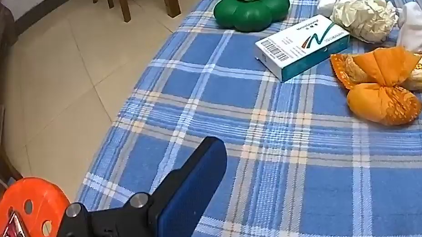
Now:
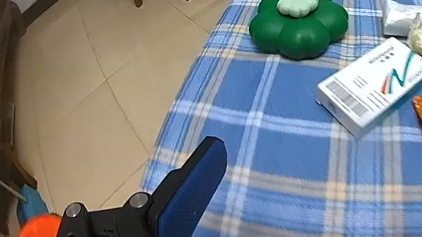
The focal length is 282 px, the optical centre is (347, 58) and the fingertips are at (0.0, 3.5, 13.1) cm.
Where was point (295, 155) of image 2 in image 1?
[233, 90]
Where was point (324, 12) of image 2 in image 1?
out of view
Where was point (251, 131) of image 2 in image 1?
[204, 76]
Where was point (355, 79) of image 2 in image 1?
[283, 39]
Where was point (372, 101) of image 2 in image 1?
[293, 52]
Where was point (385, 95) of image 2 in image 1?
[304, 48]
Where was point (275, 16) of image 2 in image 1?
[232, 1]
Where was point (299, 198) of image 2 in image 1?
[230, 119]
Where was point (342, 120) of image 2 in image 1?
[270, 67]
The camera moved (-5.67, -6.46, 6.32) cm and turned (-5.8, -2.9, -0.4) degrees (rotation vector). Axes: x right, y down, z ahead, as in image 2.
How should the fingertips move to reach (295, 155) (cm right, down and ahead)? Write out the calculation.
Same point in image 1: (233, 90)
Lens distortion: small
With the camera's turn undone = (233, 90) rotated by (5.8, 2.9, 0.4) degrees = (250, 60)
Shift in y = 60 - 155 = -95 px
Pixels from centre = 60 - 58 = 2 px
Depth = (focal length * move down - pixels from centre * move ahead) / shift = (282 * (-6.46) - 2 * 6.32) / (-95) = (-1821.72 - 12.64) / (-95) = -1834.36 / (-95) = 19.3 cm
Right of the camera ≈ -3.7 cm
Down from the camera ≈ 7.0 cm
Offset = (right, down, depth) - fingertips = (-3.7, 7.0, 19.3) - (0.0, 3.5, 13.1) = (-3.7, 3.5, 6.2) cm
Is that point where the fingertips would close? no
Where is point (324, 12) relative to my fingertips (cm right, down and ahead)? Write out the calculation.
Same point in image 1: out of view, so can't triangulate
Depth ≈ 26.7 cm
Right of the camera = (x - centre x) * depth / focal length = (324 - 347) * 26.7 / 282 = -2.2 cm
Down from the camera = (y - centre y) * depth / focal length = (12 - 58) * 26.7 / 282 = -4.4 cm
Offset = (right, down, depth) - fingertips = (-2.2, -4.4, 26.7) - (0.0, 3.5, 13.1) = (-2.2, -7.9, 13.6) cm
Is that point where the fingertips would close? no
